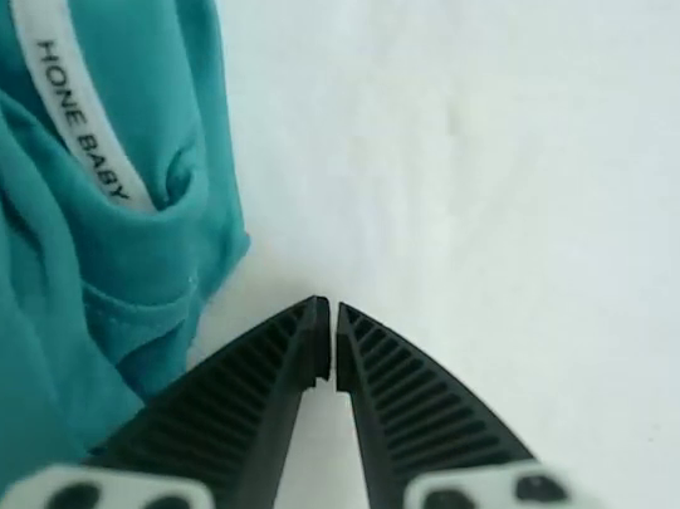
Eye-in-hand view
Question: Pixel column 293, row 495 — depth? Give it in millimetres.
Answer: Its depth is about 139mm.

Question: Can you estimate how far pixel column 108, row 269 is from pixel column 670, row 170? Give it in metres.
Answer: I get 0.14m.

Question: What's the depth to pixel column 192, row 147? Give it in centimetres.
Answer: 12cm.

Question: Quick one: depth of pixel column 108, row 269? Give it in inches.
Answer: Roughly 5in.

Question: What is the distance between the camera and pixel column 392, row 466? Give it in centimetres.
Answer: I'd estimate 9cm.

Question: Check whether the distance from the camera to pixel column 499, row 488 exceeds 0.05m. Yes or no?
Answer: yes

